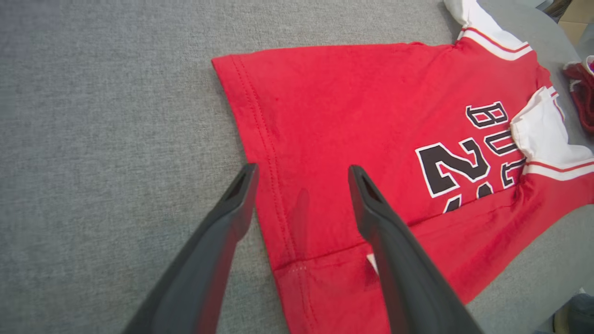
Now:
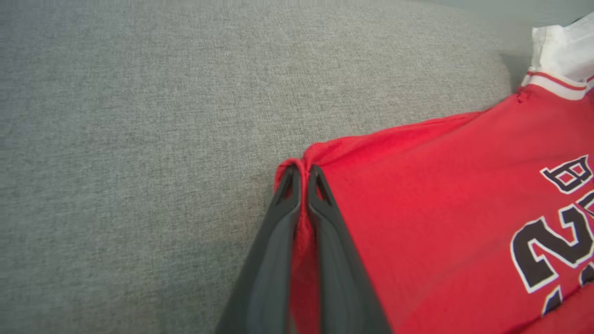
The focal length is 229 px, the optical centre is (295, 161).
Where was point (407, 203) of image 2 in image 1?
[342, 122]
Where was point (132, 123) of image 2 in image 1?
[116, 41]
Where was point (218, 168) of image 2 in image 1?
[190, 82]
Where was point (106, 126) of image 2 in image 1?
[94, 42]
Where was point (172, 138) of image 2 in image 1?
[151, 56]
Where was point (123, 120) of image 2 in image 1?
[108, 39]
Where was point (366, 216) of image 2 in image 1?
[308, 129]
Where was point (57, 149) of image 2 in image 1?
[53, 58]
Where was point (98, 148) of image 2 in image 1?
[87, 59]
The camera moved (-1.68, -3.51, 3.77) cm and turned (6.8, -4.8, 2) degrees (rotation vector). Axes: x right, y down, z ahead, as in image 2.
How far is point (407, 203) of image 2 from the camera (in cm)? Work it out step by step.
In image 1: (342, 122)
Lens distortion: small
Corrected for the turn = (342, 122) rotated by (-6.8, 4.8, -2) degrees = (361, 147)
Disparity in y = 147 - 203 = -56 px
Pixels from centre = 147 - 161 = -14 px
Depth = (focal length × move down - pixels from centre × move ahead) / disparity = (229 × (-3.51) - (-14) × 3.77) / (-56) = (-803.79 - (-52.78)) / (-56) = -751.01 / (-56) = 13.4 cm
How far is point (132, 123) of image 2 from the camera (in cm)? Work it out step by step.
In image 1: (116, 41)
Lens distortion: too large to triangulate
Estimated depth ≈ 12.2 cm
